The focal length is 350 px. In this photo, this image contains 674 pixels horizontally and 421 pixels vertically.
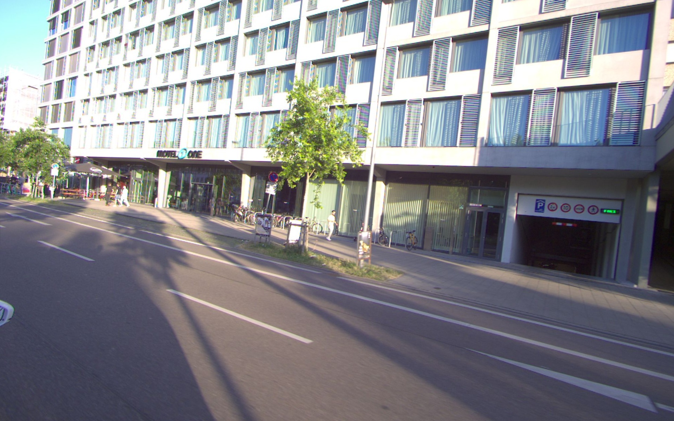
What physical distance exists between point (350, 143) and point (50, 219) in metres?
13.6

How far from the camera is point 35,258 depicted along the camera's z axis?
7.04 metres

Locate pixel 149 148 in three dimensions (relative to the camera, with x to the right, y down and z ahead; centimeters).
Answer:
(-1704, -618, 3124)

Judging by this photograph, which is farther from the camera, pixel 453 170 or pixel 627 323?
pixel 453 170

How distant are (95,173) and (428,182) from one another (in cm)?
3169

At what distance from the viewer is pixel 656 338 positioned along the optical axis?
23.3 feet

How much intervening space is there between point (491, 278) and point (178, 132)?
86.8 ft

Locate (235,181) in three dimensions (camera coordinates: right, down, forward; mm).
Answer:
(-12318, -4476, 41387)

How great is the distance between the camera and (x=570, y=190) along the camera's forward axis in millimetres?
15769

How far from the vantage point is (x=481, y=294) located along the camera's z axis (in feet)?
31.4

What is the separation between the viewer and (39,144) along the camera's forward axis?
1016 inches

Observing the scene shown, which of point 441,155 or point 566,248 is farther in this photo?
point 566,248

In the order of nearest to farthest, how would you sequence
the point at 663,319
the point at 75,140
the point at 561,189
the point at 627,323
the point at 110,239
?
the point at 627,323
the point at 663,319
the point at 110,239
the point at 561,189
the point at 75,140

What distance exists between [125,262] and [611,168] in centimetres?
1643

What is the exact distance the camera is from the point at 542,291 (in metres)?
10.7

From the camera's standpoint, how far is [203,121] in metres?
27.3

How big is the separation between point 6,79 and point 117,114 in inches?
2396

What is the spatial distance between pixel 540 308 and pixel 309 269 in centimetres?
632

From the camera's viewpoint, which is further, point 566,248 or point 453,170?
point 566,248

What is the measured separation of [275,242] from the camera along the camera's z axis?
52.2 feet

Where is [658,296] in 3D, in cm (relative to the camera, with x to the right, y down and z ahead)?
(1075, 249, 1163)

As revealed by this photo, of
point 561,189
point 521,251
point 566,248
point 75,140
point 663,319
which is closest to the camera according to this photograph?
point 663,319

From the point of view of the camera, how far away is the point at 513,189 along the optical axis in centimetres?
1699
